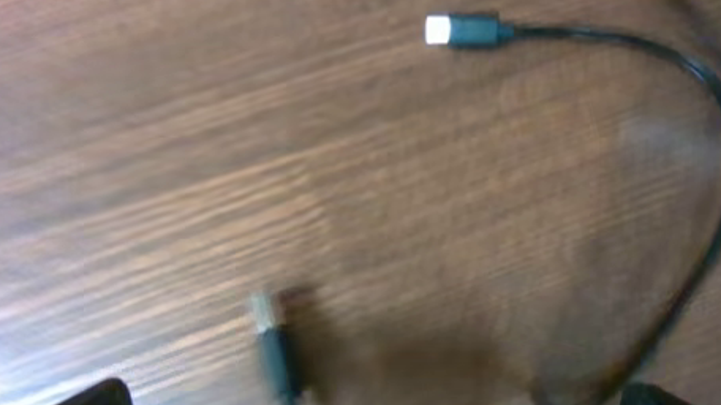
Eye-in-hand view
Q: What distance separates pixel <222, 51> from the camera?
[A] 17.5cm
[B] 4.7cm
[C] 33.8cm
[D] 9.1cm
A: A
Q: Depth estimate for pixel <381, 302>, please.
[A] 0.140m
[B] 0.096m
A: A
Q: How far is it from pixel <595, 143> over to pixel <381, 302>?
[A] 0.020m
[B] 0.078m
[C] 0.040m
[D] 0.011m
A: B
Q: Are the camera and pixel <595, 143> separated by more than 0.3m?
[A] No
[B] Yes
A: A
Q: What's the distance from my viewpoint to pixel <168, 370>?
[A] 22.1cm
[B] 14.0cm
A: B
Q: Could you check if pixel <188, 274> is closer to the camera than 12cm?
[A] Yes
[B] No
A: B
